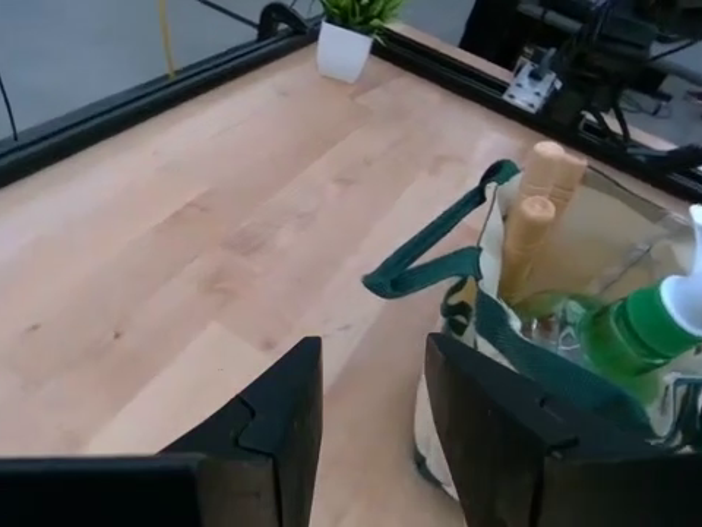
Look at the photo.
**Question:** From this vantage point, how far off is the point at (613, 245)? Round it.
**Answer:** The point at (613, 245) sits about 33 centimetres away.

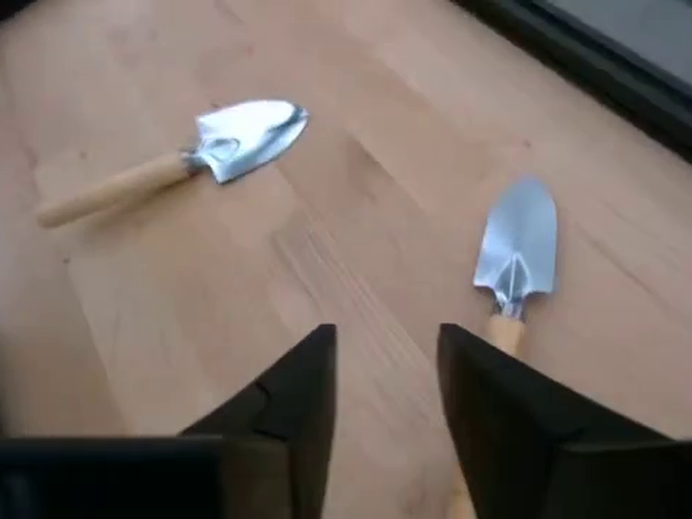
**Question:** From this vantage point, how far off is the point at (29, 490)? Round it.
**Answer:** The point at (29, 490) sits about 4 centimetres away.

